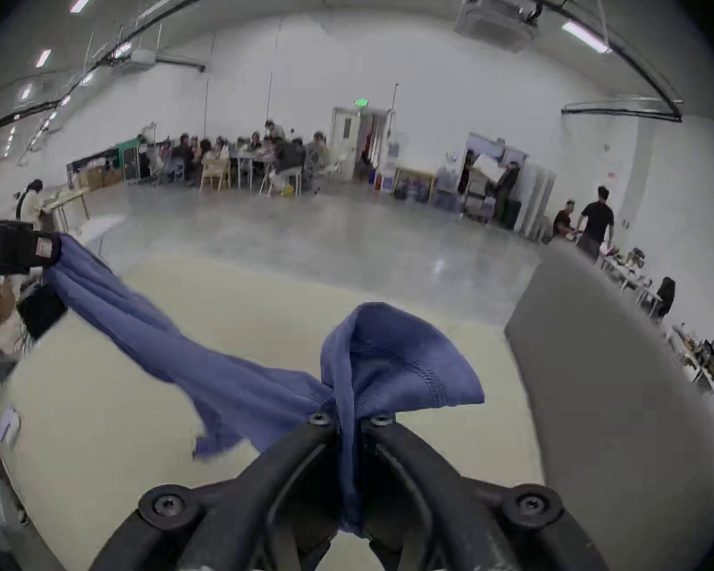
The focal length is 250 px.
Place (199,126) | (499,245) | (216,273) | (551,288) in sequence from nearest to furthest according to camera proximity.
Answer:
(551,288) → (216,273) → (499,245) → (199,126)

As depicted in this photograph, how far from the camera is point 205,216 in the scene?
10.301ft

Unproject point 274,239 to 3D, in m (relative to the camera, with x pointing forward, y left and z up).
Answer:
(2.689, 0.927, 0.529)

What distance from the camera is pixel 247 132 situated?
592.4 cm

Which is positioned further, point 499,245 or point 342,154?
point 342,154

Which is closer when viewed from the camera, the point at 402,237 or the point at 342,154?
the point at 402,237

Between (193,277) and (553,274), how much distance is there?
1521 mm

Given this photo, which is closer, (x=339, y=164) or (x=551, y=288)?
(x=551, y=288)

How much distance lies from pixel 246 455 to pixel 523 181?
6.976 meters

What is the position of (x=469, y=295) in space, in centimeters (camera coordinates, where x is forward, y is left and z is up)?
(231.6, -111.8, -9.3)

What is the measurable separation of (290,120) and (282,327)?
680.5cm

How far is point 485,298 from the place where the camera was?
7.635 feet

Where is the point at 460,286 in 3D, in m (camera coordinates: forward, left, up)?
(2.440, -1.074, 0.001)

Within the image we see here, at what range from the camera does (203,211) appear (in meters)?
3.320

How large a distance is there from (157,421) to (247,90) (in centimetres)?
804.7

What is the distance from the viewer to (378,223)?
12.239 feet

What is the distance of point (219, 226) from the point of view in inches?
111.93

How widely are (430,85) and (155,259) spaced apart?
6493 millimetres

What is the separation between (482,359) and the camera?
2.752 feet

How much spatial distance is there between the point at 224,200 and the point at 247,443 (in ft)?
14.437

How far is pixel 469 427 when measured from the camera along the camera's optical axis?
592mm

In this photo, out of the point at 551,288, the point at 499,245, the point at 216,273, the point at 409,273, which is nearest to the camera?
the point at 551,288

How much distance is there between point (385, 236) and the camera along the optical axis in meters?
3.282
